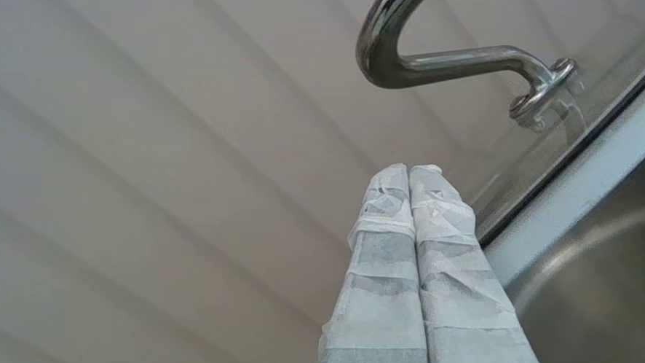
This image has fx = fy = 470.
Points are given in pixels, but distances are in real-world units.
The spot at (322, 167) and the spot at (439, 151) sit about 5 in from each other.
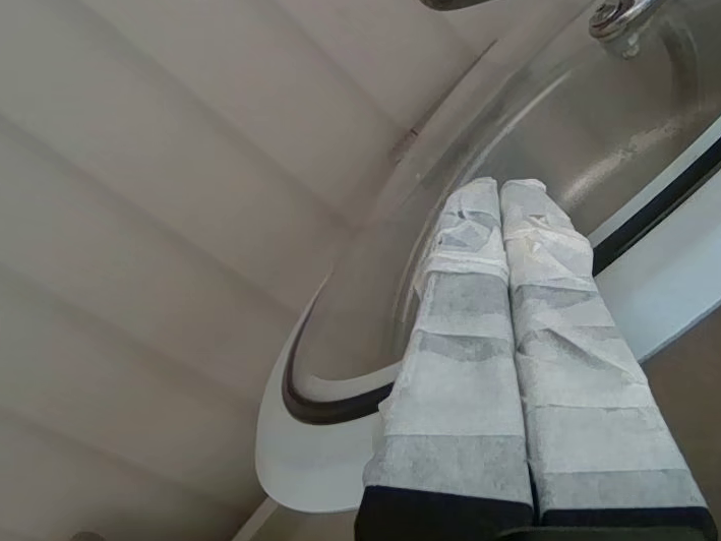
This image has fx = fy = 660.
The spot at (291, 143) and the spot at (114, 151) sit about 4 in from each other.
